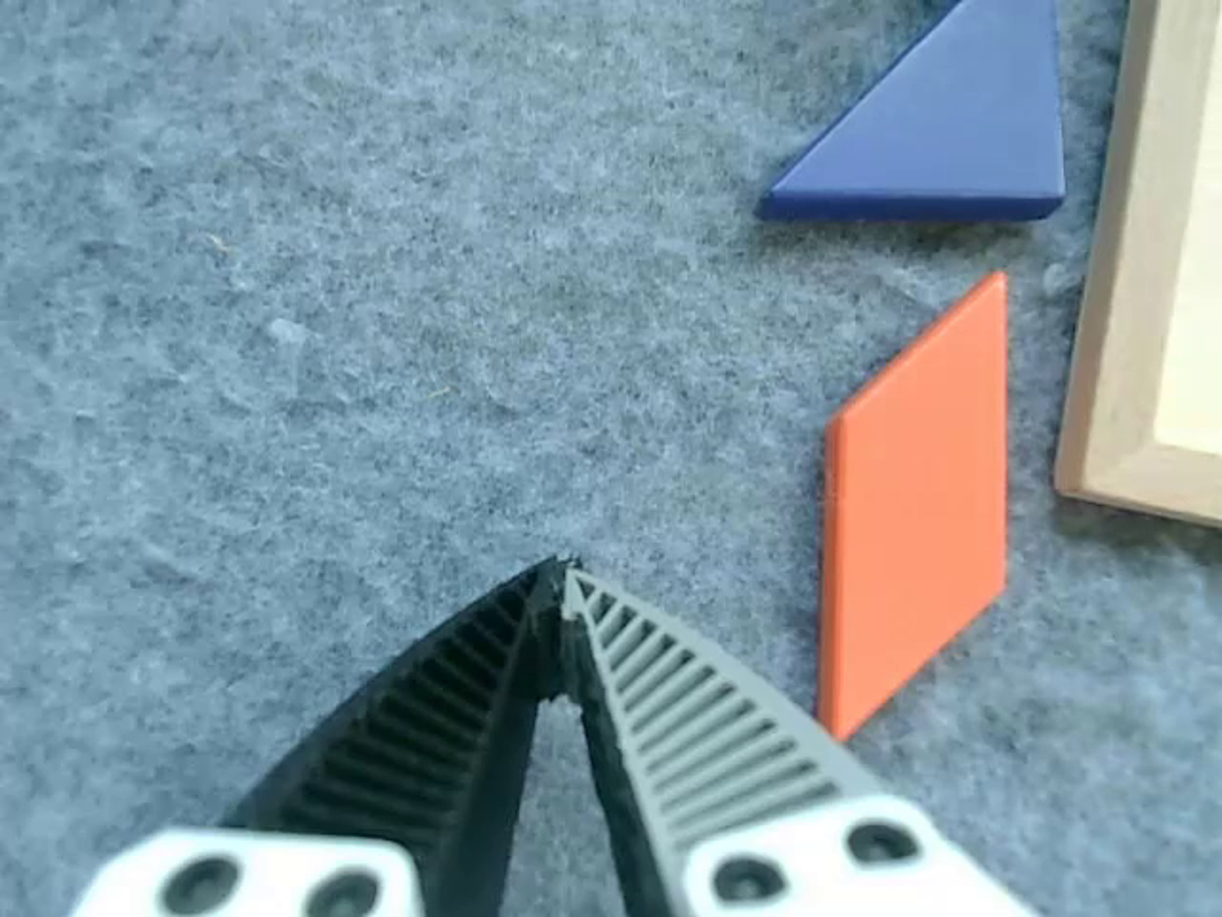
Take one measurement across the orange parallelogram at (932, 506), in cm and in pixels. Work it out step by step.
True size: about 2.6 cm
Edge pixels: (826, 504), (1007, 508)
Apparent size = sqrt((1007 - 826)^2 + (508 - 504)^2) = 181 px
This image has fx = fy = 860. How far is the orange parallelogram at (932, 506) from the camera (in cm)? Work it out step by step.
Distance from the camera = focal length * true size / apparent size = 860 * 2.6 / 181 = 12.4 cm
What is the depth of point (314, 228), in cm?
13.9
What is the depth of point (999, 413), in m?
0.129
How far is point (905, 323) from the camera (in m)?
0.138
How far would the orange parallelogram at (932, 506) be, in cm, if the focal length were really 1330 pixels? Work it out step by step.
Distance from the camera = focal length * true size / apparent size = 1330 * 2.6 / 181 = 19.1 cm
